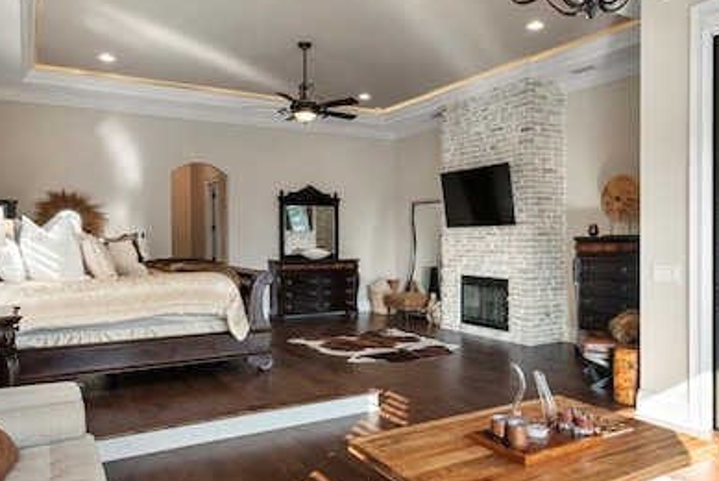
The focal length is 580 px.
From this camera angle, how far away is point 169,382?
4.82 meters

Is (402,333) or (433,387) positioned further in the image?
(402,333)

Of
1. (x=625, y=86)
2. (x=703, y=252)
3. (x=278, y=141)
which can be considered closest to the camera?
(x=703, y=252)

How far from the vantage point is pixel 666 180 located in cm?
364

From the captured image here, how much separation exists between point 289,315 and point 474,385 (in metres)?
4.20

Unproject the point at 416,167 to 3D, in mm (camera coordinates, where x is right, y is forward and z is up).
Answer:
(930, 9086, 1159)

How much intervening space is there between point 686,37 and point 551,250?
11.1 feet

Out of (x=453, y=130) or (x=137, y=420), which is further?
(x=453, y=130)

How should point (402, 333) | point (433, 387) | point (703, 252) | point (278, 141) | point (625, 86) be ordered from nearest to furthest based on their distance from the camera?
point (703, 252) → point (433, 387) → point (625, 86) → point (402, 333) → point (278, 141)

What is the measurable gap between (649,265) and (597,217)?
106 inches

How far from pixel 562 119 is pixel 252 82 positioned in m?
3.80

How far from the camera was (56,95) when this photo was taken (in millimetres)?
7107

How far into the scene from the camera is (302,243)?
29.0ft

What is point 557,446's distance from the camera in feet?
7.12

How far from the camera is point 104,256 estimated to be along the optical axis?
5203mm

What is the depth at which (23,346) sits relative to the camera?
14.3 ft

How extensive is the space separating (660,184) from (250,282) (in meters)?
3.42

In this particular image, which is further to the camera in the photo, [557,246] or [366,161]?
[366,161]

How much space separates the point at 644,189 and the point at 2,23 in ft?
16.9

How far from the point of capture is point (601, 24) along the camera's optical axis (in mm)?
5233

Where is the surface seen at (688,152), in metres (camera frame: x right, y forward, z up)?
(2.06, 3.48, 0.55)

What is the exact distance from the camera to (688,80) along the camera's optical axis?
3486mm

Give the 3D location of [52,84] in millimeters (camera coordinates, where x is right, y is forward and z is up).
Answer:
(-3494, 6787, 1791)
